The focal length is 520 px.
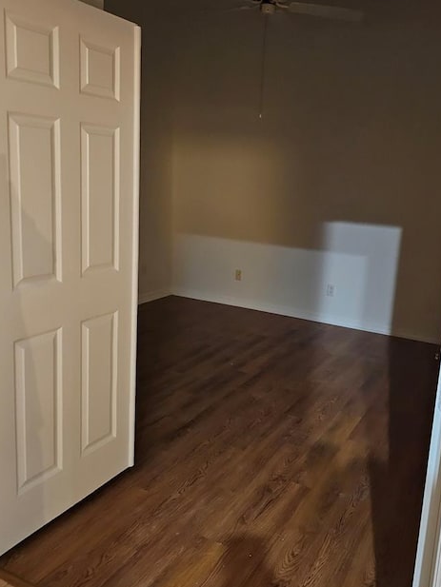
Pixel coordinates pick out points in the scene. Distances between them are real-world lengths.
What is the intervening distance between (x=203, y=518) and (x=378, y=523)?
78cm

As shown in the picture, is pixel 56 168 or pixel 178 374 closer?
pixel 56 168

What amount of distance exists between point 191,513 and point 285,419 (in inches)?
42.2

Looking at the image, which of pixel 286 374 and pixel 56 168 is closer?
pixel 56 168

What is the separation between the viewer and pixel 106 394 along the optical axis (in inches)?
93.3

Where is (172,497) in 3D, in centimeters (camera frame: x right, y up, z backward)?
(-22, -95, -245)

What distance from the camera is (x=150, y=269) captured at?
5.86 meters

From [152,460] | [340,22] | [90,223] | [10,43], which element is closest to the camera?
[10,43]

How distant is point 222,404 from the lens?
11.2 ft

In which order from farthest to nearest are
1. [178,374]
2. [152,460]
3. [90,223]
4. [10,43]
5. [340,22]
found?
[340,22] → [178,374] → [152,460] → [90,223] → [10,43]

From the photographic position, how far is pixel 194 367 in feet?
13.1

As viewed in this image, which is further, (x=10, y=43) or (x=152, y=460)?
(x=152, y=460)

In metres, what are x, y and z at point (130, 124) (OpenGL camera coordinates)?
(-0.38, 0.72, -2.22)

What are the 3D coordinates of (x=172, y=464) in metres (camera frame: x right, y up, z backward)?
(-0.24, -0.88, -2.71)

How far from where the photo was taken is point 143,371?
3.88 metres

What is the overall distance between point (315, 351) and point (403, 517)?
2.23 meters

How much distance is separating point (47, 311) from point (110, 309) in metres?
0.35

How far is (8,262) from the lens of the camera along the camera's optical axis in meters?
1.82

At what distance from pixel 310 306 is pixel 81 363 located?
142 inches

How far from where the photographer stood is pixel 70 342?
2.13 meters

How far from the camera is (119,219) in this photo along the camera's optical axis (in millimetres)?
2249

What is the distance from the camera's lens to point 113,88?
2.09 metres

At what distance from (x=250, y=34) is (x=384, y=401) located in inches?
152
